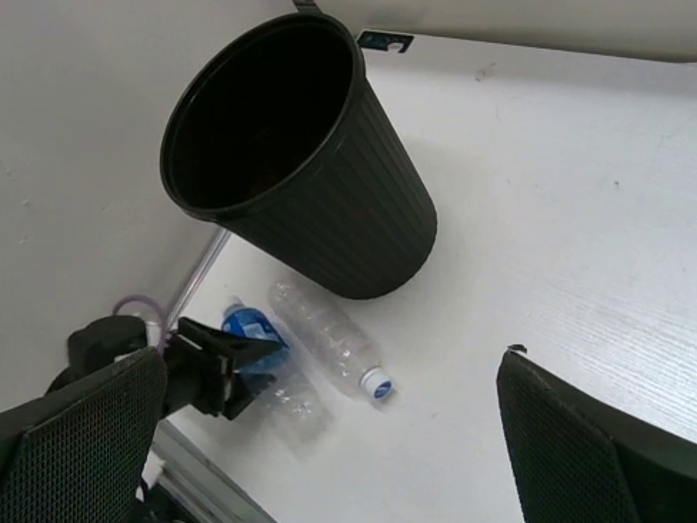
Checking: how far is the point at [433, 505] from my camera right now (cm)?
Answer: Approximately 56.5 centimetres.
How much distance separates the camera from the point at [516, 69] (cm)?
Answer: Approximately 77.1 centimetres.
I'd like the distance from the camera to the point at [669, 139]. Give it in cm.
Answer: Approximately 62.2 centimetres.
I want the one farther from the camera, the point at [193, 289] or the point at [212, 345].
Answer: The point at [193, 289].
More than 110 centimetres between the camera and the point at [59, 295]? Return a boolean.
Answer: False
